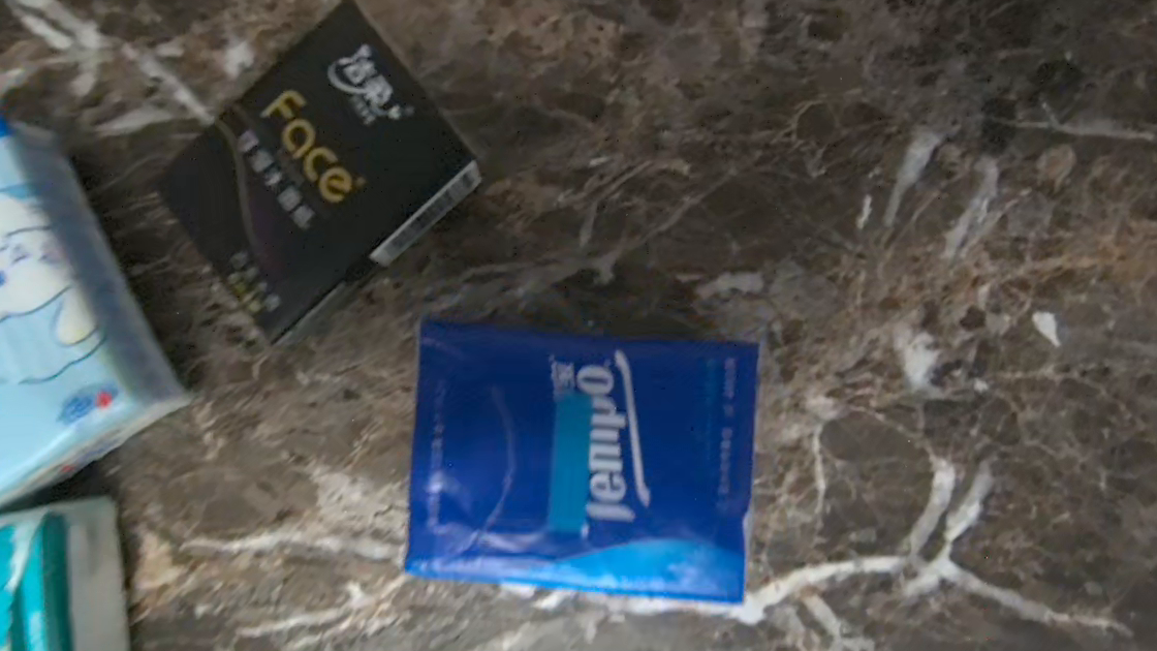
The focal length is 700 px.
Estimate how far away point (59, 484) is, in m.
0.187
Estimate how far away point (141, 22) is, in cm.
18.4
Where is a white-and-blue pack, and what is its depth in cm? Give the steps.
Location: (582, 444)
Edge pixels: (413, 450), (751, 473)
Size in the image = sqrt((751 - 413)**2 + (473 - 450)**2) = 339 px
Actual size ~ 7.2 cm
Distance from the camera = focal length * actual size / size in the image = 700 * 7.2 / 339 = 14.9 cm
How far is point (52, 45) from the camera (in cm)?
18.6
